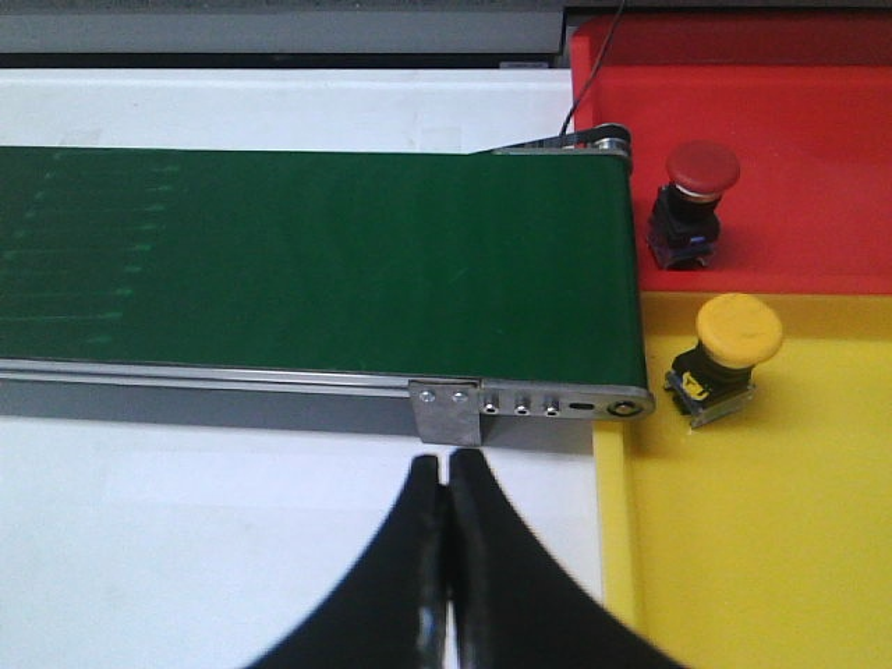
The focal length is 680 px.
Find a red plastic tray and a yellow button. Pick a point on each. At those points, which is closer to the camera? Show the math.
Red plastic tray: at (788, 87), depth ~ 51.7 cm
Yellow button: at (739, 328), depth ~ 31.7 cm
Depths: 31.7 < 51.7
Closer to the camera: yellow button
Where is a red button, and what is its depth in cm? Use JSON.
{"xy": [704, 167], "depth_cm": 37.4}
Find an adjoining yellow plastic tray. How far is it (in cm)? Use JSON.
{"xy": [747, 521], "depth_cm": 34.4}
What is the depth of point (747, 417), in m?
0.38
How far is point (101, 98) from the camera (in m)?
0.56
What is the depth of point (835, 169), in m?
0.47
